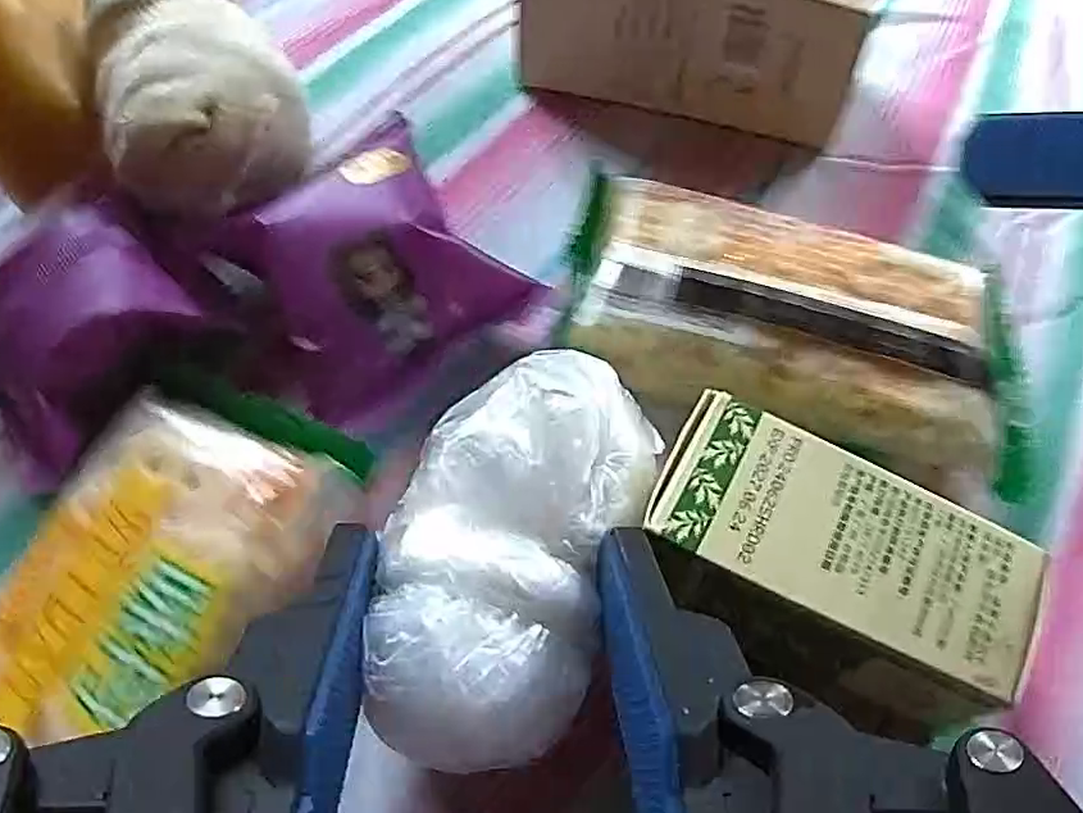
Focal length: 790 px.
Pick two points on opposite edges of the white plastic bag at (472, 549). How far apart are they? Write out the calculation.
Physical size ≈ 3.2 cm
Opposite edges: (388, 522), (594, 589)
Size in the image = sqrt((594 - 388)^2 + (589 - 522)^2) = 217 px
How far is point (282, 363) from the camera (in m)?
0.156
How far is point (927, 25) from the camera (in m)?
0.255
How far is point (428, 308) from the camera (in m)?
0.156
